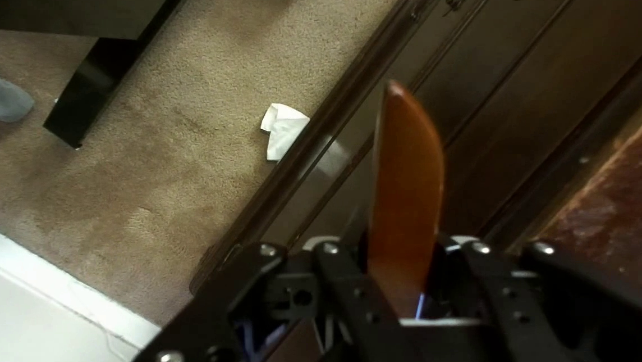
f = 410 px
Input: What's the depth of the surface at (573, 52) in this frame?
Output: It's 0.225 metres away.
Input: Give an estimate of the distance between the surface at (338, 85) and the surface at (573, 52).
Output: I'd say 0.652 metres.
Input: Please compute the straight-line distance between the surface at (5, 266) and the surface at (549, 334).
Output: I'd say 1.191 metres.
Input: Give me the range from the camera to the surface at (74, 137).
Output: Depth: 0.830 metres.
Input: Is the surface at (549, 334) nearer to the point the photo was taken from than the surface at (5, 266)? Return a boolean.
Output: True
